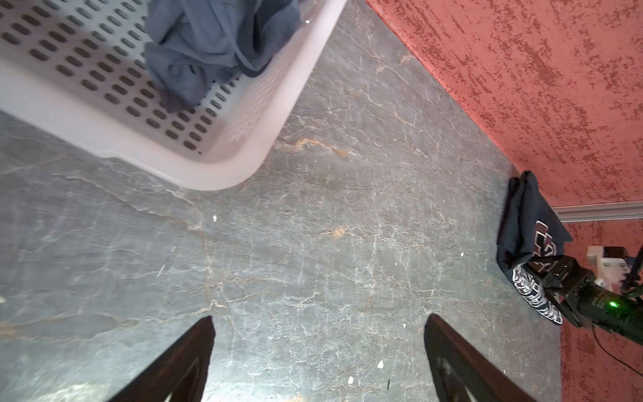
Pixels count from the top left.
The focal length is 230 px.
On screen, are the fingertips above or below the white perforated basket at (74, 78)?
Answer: below
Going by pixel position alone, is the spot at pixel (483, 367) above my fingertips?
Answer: no
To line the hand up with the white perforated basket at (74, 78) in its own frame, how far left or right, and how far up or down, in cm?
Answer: left by 19.0 cm, then up by 8.7 cm
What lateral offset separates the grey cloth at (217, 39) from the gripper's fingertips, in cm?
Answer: left by 8.1 cm
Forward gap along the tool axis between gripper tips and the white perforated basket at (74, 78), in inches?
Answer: 5.2 in
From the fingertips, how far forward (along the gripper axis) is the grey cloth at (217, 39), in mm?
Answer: 152 mm
